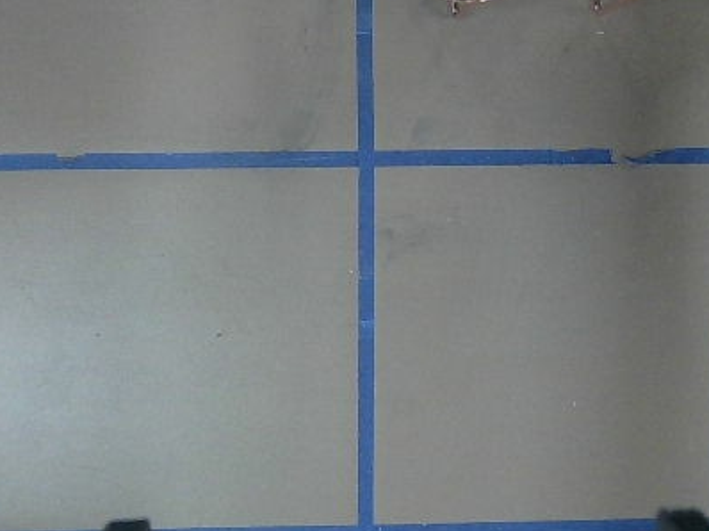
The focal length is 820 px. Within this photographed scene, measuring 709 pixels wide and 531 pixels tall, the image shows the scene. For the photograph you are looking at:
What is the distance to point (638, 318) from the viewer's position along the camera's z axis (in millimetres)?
534

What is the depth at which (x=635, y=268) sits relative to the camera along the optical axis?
1.736ft

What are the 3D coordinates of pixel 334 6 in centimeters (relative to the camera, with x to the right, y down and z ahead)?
(-1.3, -16.0, 49.9)

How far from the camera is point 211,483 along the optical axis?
537 millimetres

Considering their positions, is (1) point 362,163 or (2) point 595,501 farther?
(2) point 595,501

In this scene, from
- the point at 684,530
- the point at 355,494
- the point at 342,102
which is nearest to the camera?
the point at 684,530

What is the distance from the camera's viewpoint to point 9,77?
1.629ft

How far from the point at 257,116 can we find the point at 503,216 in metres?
0.167

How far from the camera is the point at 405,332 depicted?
52.9 cm

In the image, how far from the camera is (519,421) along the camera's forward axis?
0.540 meters

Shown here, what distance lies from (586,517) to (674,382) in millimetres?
105

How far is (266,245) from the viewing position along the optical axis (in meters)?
0.517

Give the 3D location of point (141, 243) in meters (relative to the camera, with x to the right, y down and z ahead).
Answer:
(-0.133, -0.014, 0.514)

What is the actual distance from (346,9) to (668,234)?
24.9 centimetres

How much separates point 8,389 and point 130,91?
0.204 meters

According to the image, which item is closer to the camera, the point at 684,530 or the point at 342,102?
the point at 684,530

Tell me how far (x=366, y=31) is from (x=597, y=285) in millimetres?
218

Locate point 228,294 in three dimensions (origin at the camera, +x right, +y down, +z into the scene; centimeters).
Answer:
(-7.9, 1.8, 52.0)

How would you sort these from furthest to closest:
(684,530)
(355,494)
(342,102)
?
(355,494)
(342,102)
(684,530)

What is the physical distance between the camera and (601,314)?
532 mm

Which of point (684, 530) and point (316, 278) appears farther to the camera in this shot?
point (316, 278)

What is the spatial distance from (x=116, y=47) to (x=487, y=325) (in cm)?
29.0

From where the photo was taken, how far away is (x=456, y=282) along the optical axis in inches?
20.70
